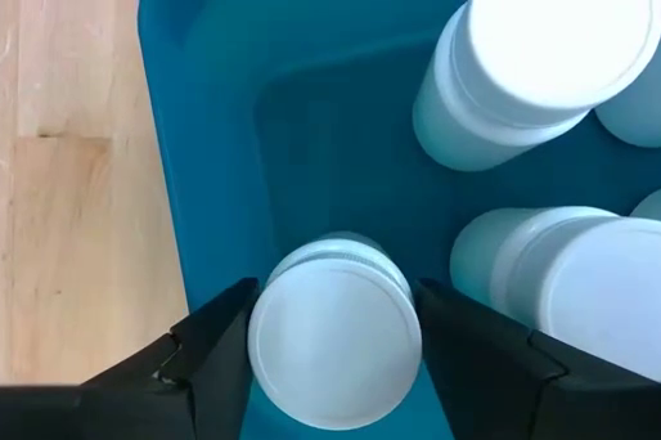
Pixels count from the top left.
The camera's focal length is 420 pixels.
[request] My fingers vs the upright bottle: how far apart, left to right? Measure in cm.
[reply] Left 0.5 cm
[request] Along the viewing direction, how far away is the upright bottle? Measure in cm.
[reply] 8.3 cm
